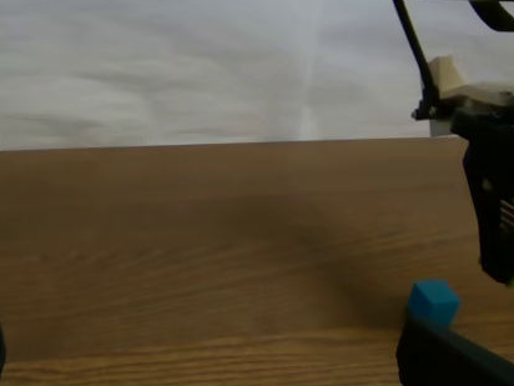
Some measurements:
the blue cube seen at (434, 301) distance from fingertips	11.6 in
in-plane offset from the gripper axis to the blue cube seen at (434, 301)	right by 6.9 in, then down by 5.8 in
